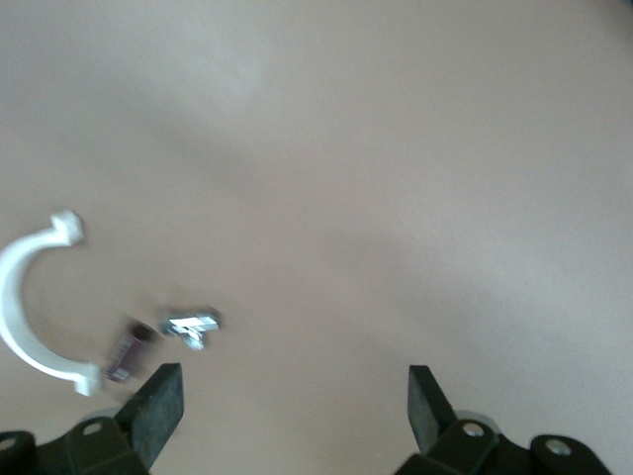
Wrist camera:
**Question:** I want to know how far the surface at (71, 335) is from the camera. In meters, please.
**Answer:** roughly 0.430 m

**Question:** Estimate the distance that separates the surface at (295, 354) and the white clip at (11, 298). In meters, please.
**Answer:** roughly 0.317 m

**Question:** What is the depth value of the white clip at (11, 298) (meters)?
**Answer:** roughly 0.416 m

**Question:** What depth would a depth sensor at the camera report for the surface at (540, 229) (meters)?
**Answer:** roughly 0.394 m

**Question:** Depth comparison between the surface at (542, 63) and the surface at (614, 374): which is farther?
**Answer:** the surface at (614, 374)

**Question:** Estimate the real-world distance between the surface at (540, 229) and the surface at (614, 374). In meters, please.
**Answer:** roughly 0.195 m

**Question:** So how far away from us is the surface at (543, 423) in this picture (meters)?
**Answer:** roughly 0.442 m

